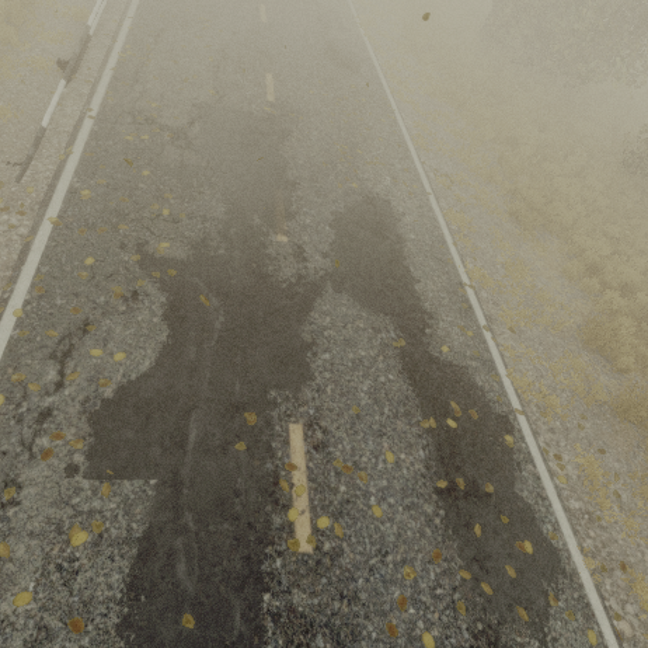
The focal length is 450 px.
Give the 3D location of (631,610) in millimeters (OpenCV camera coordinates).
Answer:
(3825, 3601, 5693)

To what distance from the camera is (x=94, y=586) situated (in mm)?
3920

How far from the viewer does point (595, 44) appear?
16825 mm

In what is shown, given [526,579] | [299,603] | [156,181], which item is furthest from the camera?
[156,181]

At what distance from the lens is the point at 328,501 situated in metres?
5.10

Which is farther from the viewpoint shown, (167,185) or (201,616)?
(167,185)

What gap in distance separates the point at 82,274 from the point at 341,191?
5.30 m

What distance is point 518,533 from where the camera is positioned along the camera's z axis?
5.67m

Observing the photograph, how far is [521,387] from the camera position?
7601 millimetres

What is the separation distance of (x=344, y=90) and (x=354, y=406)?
9.94 m

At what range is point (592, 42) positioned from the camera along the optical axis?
16.6 metres

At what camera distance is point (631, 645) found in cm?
538

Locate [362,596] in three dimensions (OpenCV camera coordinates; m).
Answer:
(0.39, 2.85, 4.56)

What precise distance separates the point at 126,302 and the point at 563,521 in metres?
6.58

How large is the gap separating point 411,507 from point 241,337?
3.11m

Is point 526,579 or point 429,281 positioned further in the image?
point 429,281

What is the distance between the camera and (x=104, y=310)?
19.3 ft

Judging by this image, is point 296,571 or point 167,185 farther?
point 167,185

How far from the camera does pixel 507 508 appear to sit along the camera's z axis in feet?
19.2

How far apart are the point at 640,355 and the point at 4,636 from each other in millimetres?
10681

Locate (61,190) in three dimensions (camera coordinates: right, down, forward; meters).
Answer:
(-4.31, -2.17, 7.18)

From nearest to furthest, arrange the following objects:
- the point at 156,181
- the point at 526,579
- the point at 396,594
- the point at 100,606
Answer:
the point at 100,606, the point at 396,594, the point at 526,579, the point at 156,181

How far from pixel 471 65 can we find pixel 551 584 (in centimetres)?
1840
